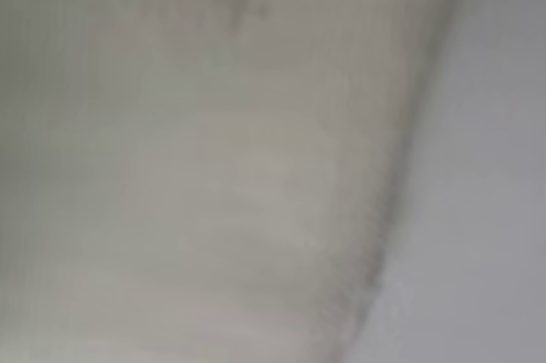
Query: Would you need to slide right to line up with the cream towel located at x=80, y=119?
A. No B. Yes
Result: A.
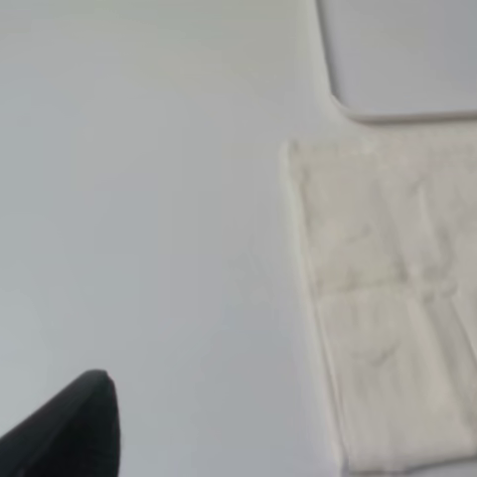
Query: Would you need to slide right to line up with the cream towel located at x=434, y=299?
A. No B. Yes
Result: B.
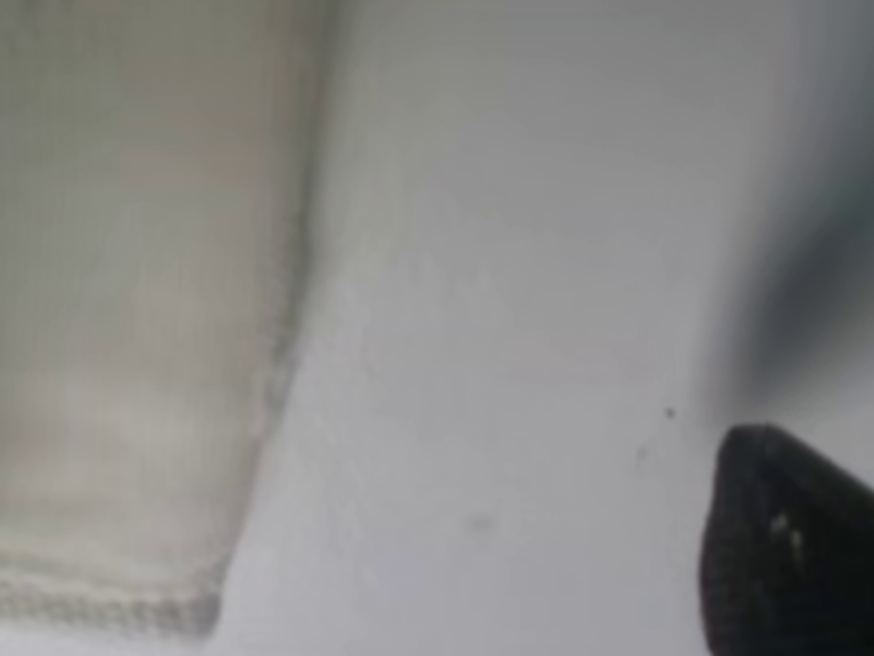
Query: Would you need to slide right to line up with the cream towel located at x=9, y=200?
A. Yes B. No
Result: B.
